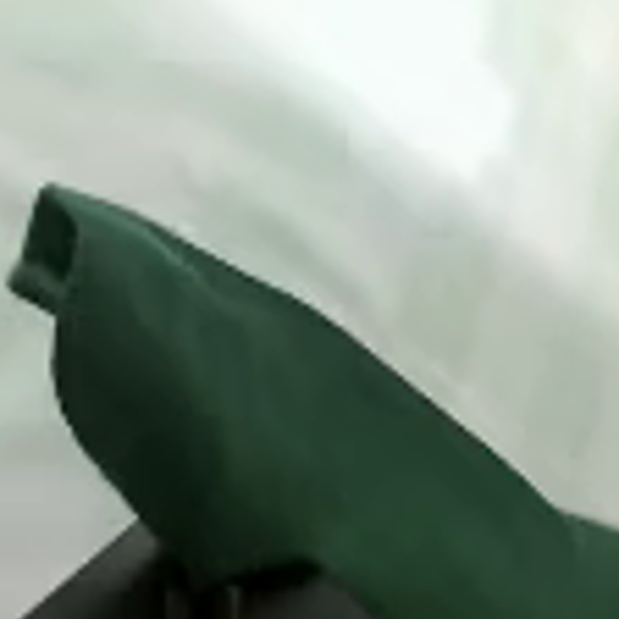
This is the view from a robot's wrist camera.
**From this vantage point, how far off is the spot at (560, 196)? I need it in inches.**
17.8 inches

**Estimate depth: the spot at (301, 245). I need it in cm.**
36.8 centimeters

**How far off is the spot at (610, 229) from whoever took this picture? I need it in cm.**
47.6 centimeters

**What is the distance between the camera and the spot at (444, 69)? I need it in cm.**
40.9 centimeters

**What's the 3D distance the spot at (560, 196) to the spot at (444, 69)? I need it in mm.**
71 millimeters

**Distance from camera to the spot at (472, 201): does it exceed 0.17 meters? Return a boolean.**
True

